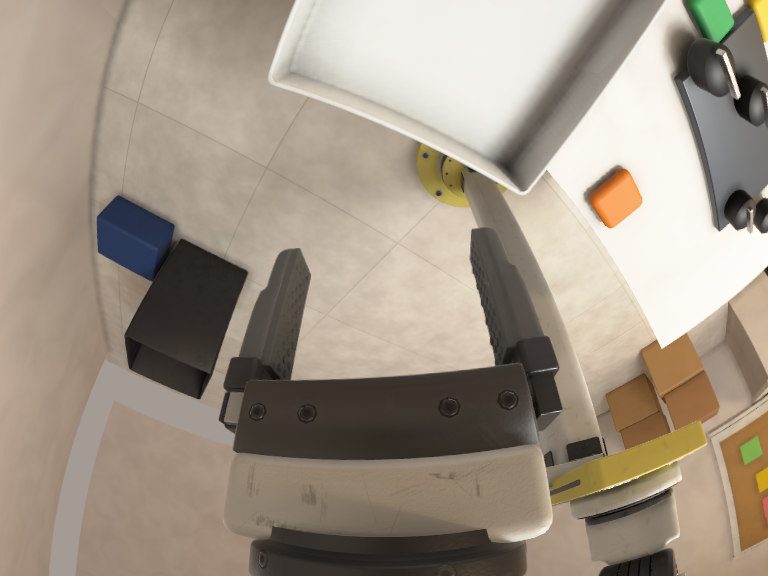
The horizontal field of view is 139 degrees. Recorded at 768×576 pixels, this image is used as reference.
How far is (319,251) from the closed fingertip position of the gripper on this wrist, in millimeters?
1238

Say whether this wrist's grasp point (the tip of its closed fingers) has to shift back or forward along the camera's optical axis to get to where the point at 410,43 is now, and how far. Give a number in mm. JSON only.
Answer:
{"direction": "forward", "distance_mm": 61}

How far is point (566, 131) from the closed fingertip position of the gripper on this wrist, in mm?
192

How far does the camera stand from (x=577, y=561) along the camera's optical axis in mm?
2349

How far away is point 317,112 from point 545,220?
0.976 metres

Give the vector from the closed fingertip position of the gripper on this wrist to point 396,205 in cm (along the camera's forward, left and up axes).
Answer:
(103.3, -4.6, 29.5)

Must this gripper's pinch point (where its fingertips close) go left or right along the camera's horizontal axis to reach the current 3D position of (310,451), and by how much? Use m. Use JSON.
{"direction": "left", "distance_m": 0.017}

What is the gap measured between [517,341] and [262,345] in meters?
0.076

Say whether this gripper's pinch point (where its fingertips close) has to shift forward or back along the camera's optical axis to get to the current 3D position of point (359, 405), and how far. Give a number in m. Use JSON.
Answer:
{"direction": "back", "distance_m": 0.063}

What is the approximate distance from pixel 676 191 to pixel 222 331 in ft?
4.545

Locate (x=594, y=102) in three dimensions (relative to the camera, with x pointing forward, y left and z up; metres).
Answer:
(0.173, -0.158, 0.140)

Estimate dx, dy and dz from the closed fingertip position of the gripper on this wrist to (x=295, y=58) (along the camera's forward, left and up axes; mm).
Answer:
(67, 70, 165)

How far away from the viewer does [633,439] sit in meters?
2.194

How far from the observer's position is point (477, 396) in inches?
2.51

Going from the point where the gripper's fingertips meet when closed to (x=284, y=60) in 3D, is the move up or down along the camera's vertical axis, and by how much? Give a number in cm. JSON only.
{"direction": "up", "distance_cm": 14.8}

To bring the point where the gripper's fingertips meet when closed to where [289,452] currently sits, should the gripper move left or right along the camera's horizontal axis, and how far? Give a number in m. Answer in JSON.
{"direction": "left", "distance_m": 0.021}

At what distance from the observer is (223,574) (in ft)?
9.123

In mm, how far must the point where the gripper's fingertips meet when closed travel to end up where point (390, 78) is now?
172

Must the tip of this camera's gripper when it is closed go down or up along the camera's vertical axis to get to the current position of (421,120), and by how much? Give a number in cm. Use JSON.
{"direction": "up", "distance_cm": 12.5}

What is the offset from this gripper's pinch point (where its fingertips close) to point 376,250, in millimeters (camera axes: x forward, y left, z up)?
(1196, 32, 143)
